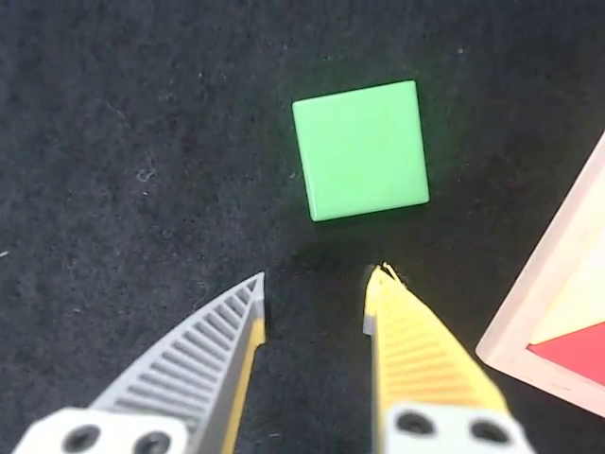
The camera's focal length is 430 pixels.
The camera sees the green square at 361,150 at a depth of 12.3 cm.
The depth of the spot at 489,439 is 7.1 cm.
Measured from the camera, the spot at 299,396 is 15.0 cm away.
A string stretched from the spot at 247,126 to the green square at 361,150 would measure 3.6 cm.
In this image, the depth of the spot at 247,126 is roughly 13.1 cm.
In this image, the depth of the spot at 237,214 is roughly 13.7 cm.
